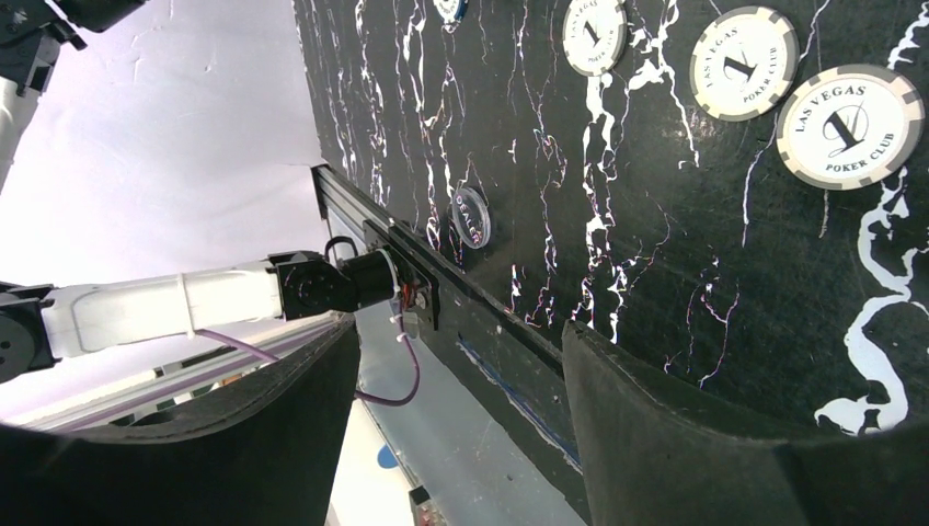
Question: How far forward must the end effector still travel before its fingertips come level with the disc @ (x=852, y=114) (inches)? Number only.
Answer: 2.0

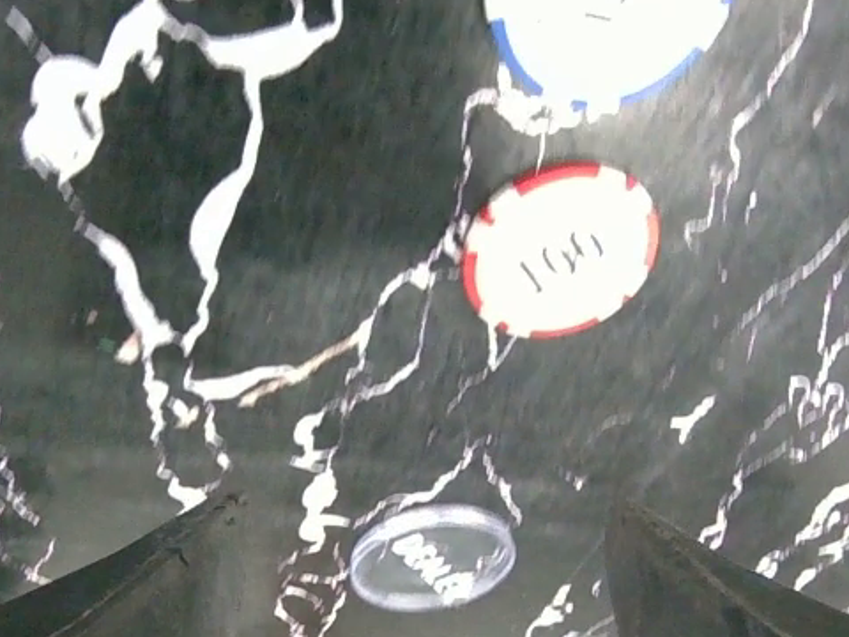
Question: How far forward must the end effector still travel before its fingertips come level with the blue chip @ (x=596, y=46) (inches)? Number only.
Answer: 1.7

